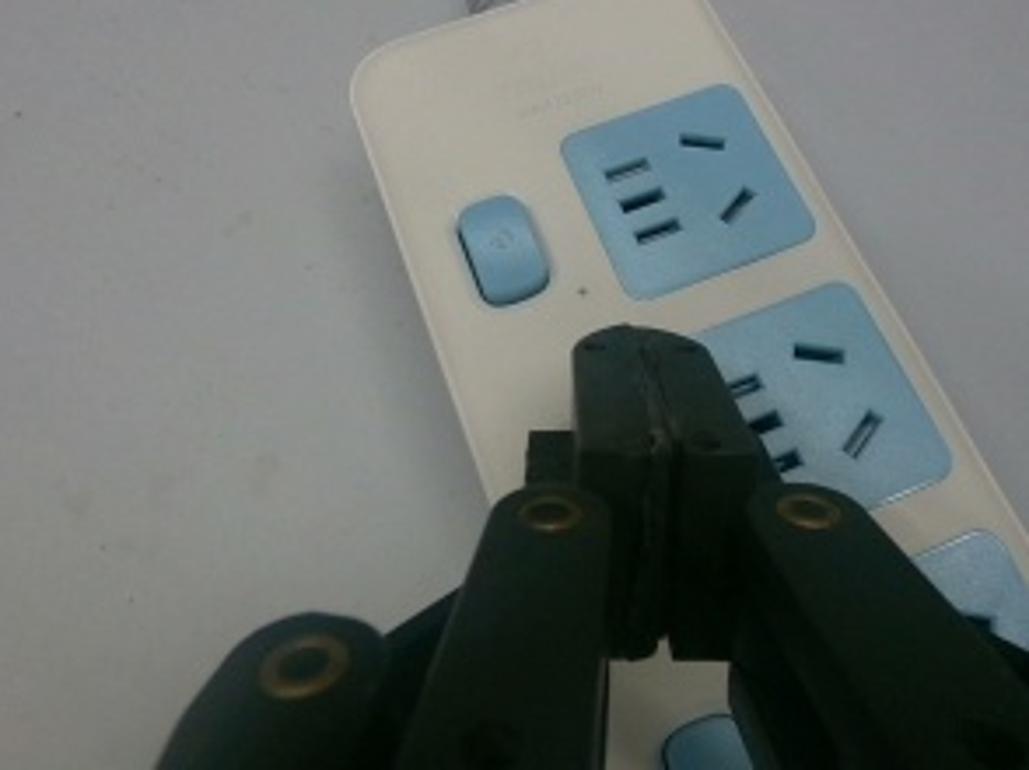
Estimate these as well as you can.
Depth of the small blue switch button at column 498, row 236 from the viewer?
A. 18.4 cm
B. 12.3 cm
B
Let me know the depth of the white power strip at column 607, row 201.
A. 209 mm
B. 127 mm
B
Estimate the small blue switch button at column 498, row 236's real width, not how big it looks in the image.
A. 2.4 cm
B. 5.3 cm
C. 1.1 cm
C
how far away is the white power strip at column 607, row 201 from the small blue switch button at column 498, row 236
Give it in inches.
0.8 in
